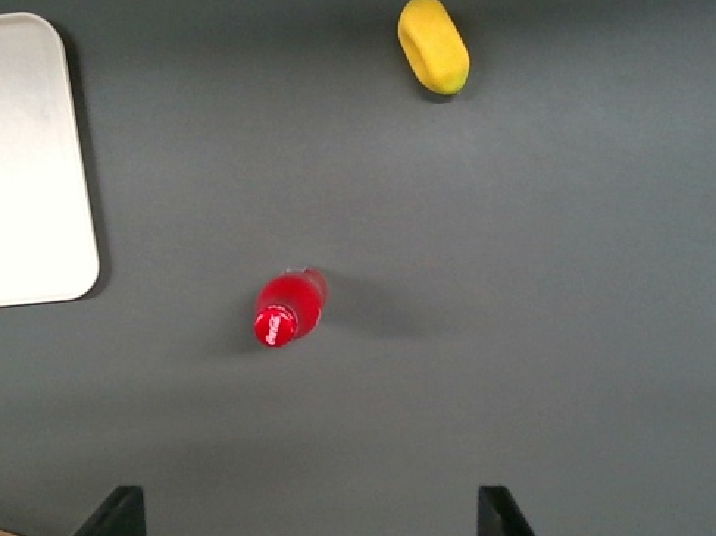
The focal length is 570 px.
what is distance between the red bottle near (291, 310) and pixel (80, 262)
I need it in inches. Leave out the unit. 10
Who's farther from the camera here, pixel (84, 100) or the red bottle near (291, 310)? pixel (84, 100)
What depth would a depth sensor at the camera report for pixel (288, 90)? I need it in inches. Leave out the unit. 21
What distance is there between pixel (84, 100) and pixel (494, 400)? I need it in inches. Leave out the unit. 20
Depth estimate for pixel (80, 262), please. I need it in inches. Leave out the unit. 22
Tell me how far into the scene pixel (58, 530) sits, measured from the camera. I need it in inches. Leave out the unit. 22
Does pixel (607, 244) lie beyond 11 in of the camera? Write 1 for yes and 0 for no. 1
